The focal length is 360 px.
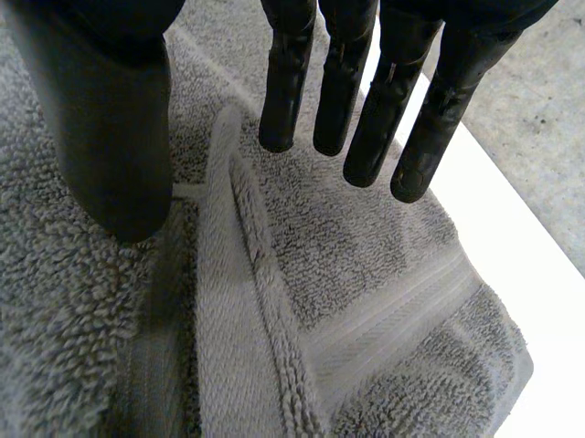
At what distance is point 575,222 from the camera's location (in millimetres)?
482

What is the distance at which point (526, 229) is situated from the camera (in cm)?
45.4

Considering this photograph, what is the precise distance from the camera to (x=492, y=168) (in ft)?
1.624

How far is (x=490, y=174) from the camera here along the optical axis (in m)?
0.478

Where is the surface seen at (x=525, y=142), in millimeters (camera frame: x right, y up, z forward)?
(327, 102, 495)

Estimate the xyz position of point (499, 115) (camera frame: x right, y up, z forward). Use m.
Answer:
(0.298, 0.143, 0.507)

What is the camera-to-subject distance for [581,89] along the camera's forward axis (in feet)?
1.458

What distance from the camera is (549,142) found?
18.83 inches

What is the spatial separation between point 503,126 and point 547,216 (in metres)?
0.141

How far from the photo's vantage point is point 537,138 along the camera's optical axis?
48.6 centimetres

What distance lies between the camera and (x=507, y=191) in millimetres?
486

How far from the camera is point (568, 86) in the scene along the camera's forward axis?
452mm

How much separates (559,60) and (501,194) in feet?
0.596

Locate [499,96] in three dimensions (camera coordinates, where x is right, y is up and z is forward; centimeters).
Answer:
(29.5, 16.8, 50.0)
